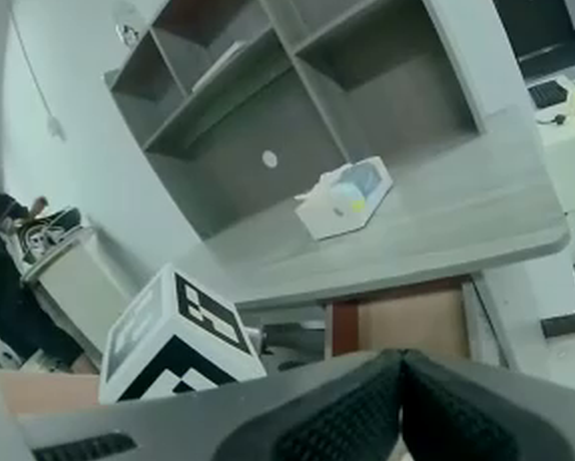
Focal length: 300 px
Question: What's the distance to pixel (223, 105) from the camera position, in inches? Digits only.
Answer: 30.8

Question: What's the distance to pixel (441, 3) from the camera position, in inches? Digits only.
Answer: 15.4

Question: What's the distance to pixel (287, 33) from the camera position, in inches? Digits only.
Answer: 19.3

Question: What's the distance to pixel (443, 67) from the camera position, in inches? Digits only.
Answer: 17.8

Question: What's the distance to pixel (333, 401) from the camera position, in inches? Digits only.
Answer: 3.0

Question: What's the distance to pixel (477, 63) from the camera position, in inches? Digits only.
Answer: 16.2

